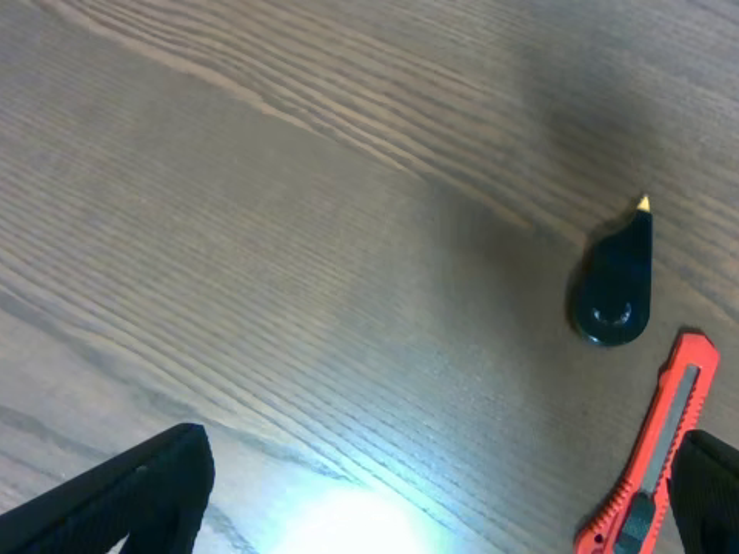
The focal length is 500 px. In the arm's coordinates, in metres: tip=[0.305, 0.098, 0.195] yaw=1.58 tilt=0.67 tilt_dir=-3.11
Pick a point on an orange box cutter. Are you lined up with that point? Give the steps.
Orange box cutter: pixel (624, 528)
Spot straight below the gripper: (440, 409)
Offset right in the image ≈ 0.101 m
Offset up in the image ≈ -0.063 m
Image right, in the arm's axes = (cos(yaw), sin(yaw)) = (cos(1.58), sin(1.58)) = (-0.009, 1.000)
Image up, in the arm's axes = (-sin(yaw), cos(yaw)) = (-1.000, -0.009)
Move = offset right · image right + offset up · image up = 0.101 · (-0.009, 1.000) + (-0.063) · (-1.000, -0.009) = (0.062, 0.102) m
Target = tip + move = (0.305, 0.098) + (0.062, 0.102) = (0.367, 0.200) m
Distance to move = √(0.062² + 0.102²) = 0.119 m
Lined up (within 0.02 m)? 0.119 ≥ 0.02, so no
